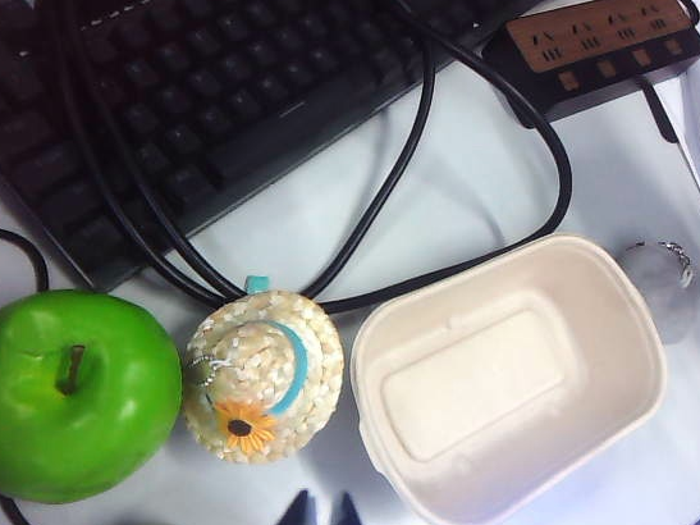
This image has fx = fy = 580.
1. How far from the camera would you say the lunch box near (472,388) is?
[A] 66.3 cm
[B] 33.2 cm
B
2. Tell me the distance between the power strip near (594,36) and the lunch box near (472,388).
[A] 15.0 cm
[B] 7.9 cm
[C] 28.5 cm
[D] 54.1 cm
C
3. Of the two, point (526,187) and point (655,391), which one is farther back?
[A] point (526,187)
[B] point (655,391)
A
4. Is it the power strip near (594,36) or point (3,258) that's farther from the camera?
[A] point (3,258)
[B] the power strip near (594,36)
B
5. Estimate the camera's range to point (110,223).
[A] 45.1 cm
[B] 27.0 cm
B
